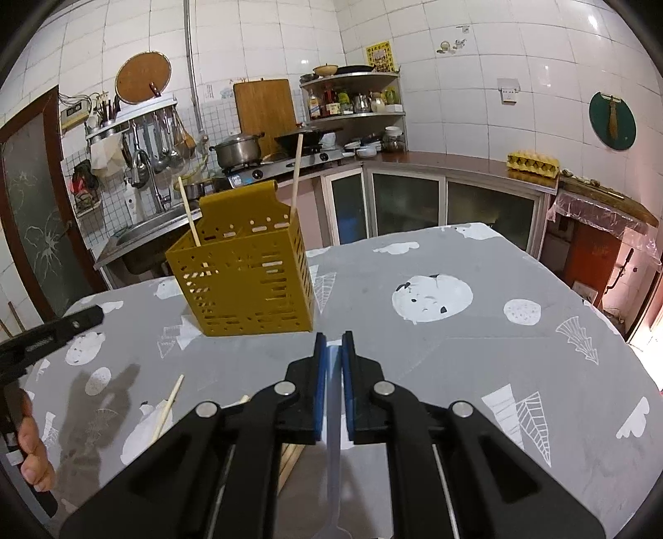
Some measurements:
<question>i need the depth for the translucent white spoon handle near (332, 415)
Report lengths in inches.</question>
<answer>Around 4.1 in</answer>
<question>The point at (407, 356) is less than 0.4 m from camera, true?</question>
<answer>Yep</answer>
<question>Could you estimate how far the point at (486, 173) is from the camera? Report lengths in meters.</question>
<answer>Around 0.940 m</answer>
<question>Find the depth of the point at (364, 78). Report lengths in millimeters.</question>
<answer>Around 1460 mm</answer>
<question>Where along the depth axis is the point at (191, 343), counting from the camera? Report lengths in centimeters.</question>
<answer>Around 29.8 cm</answer>
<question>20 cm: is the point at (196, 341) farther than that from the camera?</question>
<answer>Yep</answer>
